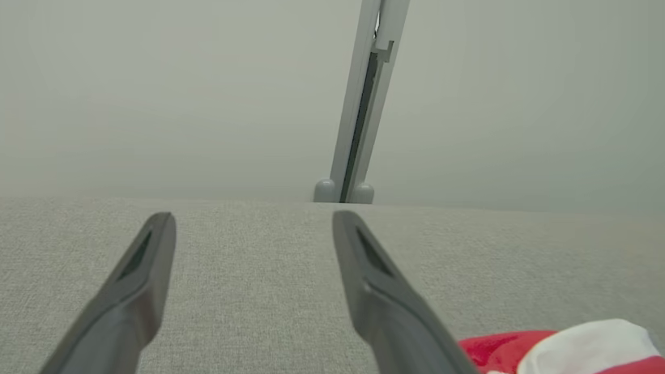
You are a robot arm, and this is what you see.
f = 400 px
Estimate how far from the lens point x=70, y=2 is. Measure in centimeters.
Roughly 55.0 centimeters from the viewpoint.
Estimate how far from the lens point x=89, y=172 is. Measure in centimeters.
Roughly 68.1 centimeters from the viewpoint.
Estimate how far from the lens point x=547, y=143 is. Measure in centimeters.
Roughly 83.8 centimeters from the viewpoint.
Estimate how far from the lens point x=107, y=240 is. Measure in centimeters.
Roughly 32.1 centimeters from the viewpoint.
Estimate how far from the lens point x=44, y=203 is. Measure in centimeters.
Roughly 37.2 centimeters from the viewpoint.
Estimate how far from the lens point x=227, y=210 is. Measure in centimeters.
Roughly 40.4 centimeters from the viewpoint.
